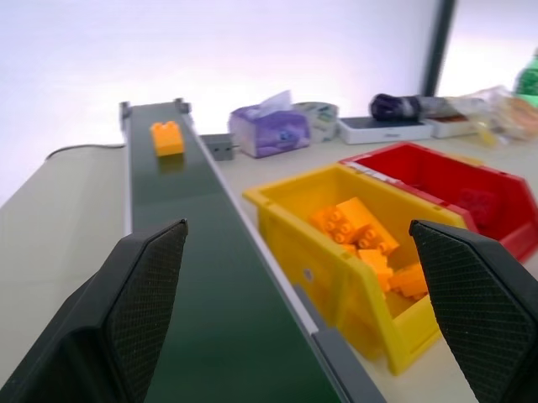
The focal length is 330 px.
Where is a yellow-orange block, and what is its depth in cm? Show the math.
Pixel: (166, 136)
Opposite edges: (153, 140), (181, 136)
Size in pixels = √((181 − 153)² + (140 − 136)²) = 28 px
Actual size ≈ 3.3 cm
Depth = focal length × actual size / size in pixels = 330 × 3.3 / 28 = 38.9 cm
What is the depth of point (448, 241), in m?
0.08
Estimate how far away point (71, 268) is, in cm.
31.9
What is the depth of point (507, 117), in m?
0.64
